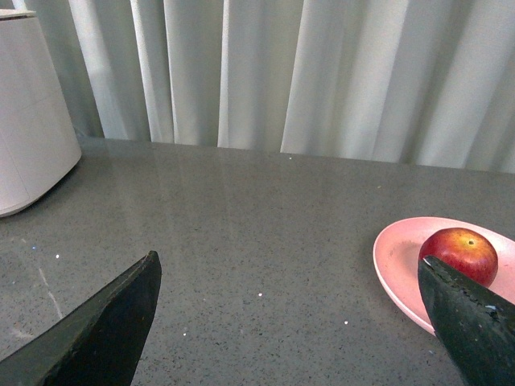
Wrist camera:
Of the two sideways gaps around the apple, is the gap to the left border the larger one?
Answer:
Yes.
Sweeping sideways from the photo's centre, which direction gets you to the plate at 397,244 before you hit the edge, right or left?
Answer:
Right.
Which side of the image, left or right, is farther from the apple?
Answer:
Left.
